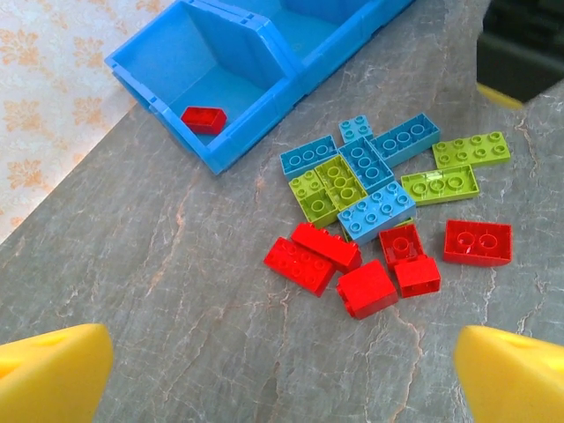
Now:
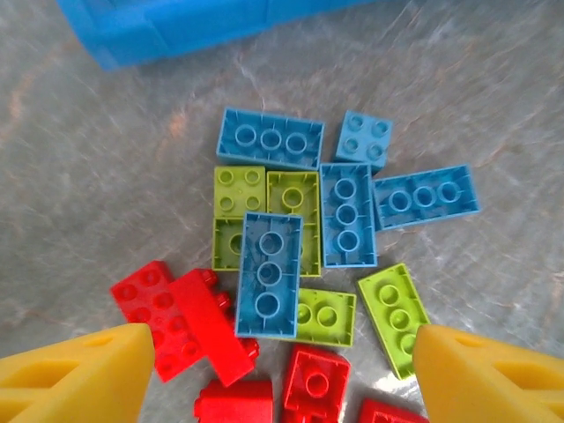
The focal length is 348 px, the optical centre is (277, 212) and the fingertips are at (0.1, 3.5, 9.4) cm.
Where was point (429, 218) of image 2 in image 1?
[410, 144]
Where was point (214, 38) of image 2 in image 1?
[259, 133]
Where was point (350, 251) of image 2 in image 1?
[375, 176]
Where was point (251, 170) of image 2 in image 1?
[306, 172]
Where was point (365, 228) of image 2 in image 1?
[377, 162]
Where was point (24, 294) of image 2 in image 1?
[219, 300]
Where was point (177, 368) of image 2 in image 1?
[318, 277]
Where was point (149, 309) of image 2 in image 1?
[288, 260]
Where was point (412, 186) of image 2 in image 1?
[394, 135]
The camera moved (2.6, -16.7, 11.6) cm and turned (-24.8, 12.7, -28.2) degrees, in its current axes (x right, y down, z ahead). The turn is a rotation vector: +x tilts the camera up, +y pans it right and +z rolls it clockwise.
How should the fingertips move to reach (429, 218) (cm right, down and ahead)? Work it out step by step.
In image 1: (410, 144)
Lens distortion: small
With the camera's turn undone = (410, 144) rotated by (24.8, -12.7, 28.2) degrees = (398, 44)
Shift in y = 44 − 218 = -174 px
Pixels from centre = 44 − 212 = -168 px
Depth = (focal length × move down − pixels from centre × move ahead) ÷ shift = (348 × (-16.7) − (-168) × 11.6) ÷ (-174) = (-5811.6 − (-1948.8)) ÷ (-174) = -3862.8 ÷ (-174) = 22.2 cm
Right of the camera = (x − centre x) × depth ÷ focal length = (429 − 277) × 22.2 ÷ 348 = 9.7 cm
Down from the camera = (y − centre y) × depth ÷ focal length = (218 − 212) × 22.2 ÷ 348 = 0.4 cm
From the fingertips = (right, down, depth) − fingertips = (9.7, 0.4, 22.2) − (0.1, 3.5, 9.4) = (9.6, -3.1, 12.8) cm
Between the fingers? no
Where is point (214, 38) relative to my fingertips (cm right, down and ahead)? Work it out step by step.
In image 1: (259, 133)
Lens distortion: small
With the camera's turn undone = (259, 133) rotated by (24.8, -12.7, 28.2) degrees = (262, -75)
Shift in y = -75 − 38 = -113 px
Pixels from centre = -75 − 212 = -287 px
Depth = (focal length × move down − pixels from centre × move ahead) ÷ shift = (348 × (-16.7) − (-287) × 11.6) ÷ (-113) = (-5811.6 − (-3329.2)) ÷ (-113) = -2482.4 ÷ (-113) = 22.0 cm
Right of the camera ≈ -4.0 cm
Down from the camera ≈ -11.2 cm
From the fingertips = (right, down, depth) − fingertips = (-4.0, -11.2, 22.0) − (0.1, 3.5, 9.4) = (-4.1, -14.7, 12.6) cm
Between the fingers? no
